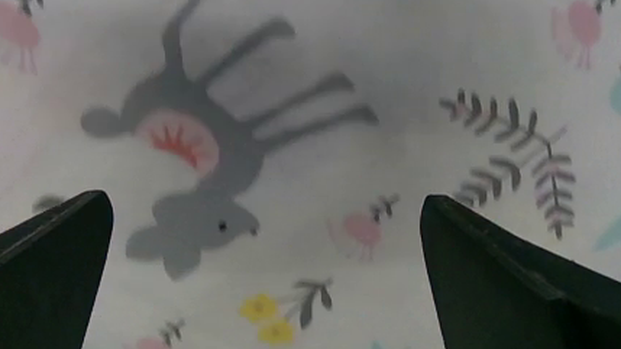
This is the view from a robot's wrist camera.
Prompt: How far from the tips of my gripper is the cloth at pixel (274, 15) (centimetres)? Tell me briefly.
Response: Distance from the fingertips to the cloth: 6.3 cm.

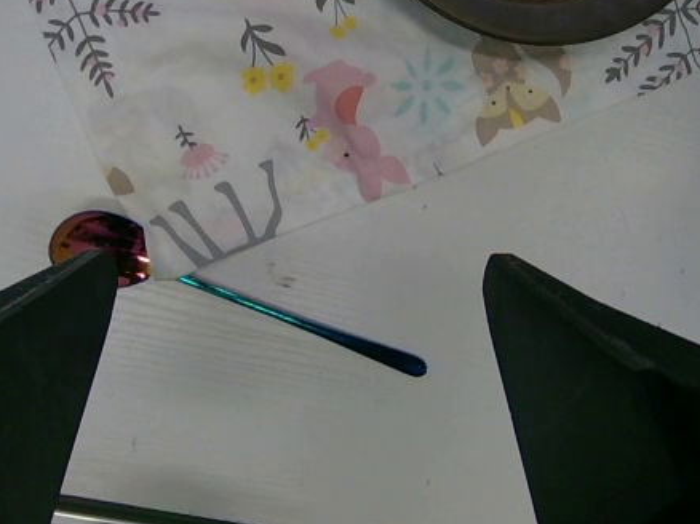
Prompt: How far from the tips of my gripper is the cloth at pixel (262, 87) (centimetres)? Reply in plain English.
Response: Distance from the fingertips to the cloth at pixel (262, 87): 19.0 cm.

